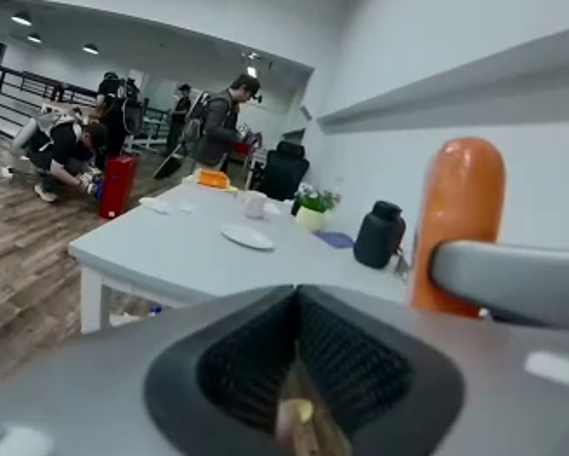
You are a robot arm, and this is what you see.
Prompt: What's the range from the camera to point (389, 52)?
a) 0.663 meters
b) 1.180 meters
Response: b)

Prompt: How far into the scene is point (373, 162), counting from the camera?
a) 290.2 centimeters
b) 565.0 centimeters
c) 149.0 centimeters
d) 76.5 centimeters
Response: c)

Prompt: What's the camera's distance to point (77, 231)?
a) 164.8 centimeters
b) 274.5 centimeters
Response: a)

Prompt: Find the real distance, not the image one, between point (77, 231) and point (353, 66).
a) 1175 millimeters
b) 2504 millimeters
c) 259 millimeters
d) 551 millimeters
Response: b)

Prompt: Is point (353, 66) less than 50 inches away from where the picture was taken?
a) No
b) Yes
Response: a)

